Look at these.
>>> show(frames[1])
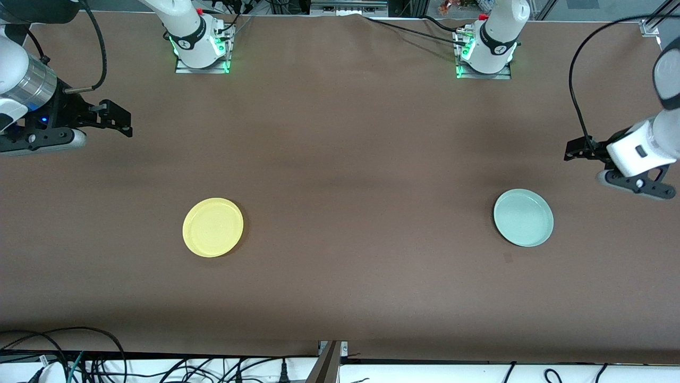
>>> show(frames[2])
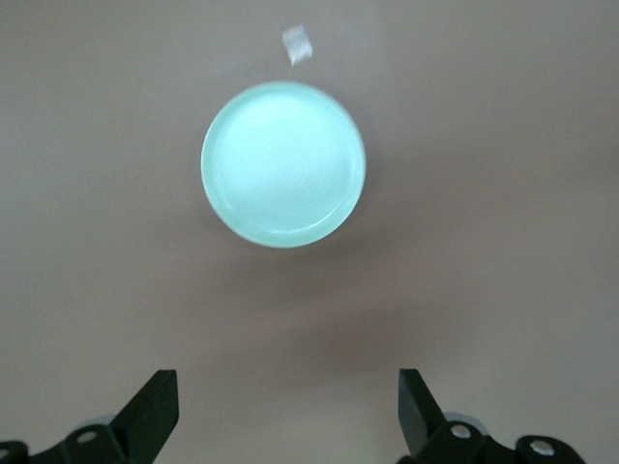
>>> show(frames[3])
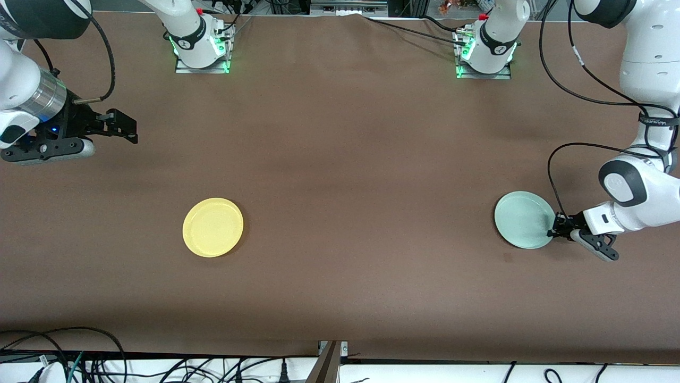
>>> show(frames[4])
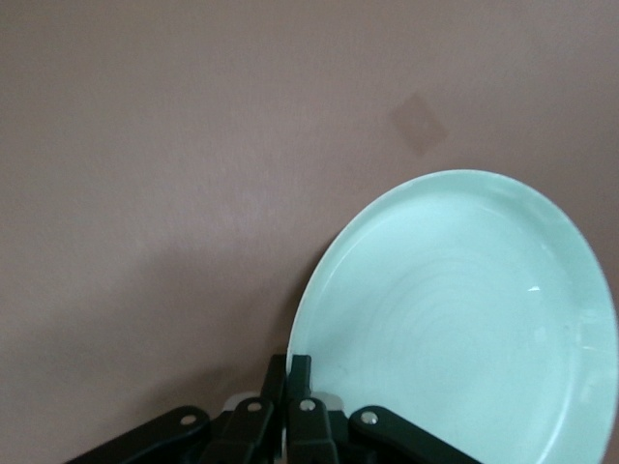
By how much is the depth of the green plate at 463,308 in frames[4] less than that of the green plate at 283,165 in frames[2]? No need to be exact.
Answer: 24 centimeters
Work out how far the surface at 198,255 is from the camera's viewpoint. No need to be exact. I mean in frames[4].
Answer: 17 centimeters
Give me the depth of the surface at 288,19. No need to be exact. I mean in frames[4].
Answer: 18 centimeters
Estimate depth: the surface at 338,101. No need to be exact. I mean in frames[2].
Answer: 41 centimeters
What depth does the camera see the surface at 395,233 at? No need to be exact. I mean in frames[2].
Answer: 47 centimeters
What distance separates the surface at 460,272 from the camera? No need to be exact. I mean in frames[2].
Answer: 48 centimeters
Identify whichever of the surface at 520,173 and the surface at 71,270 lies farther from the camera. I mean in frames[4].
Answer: the surface at 520,173
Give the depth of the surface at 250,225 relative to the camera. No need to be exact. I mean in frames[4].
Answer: 17 centimeters
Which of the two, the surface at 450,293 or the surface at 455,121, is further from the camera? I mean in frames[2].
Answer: the surface at 450,293
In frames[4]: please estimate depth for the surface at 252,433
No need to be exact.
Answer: 10 centimeters
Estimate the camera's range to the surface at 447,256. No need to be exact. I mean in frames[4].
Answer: 19 centimeters
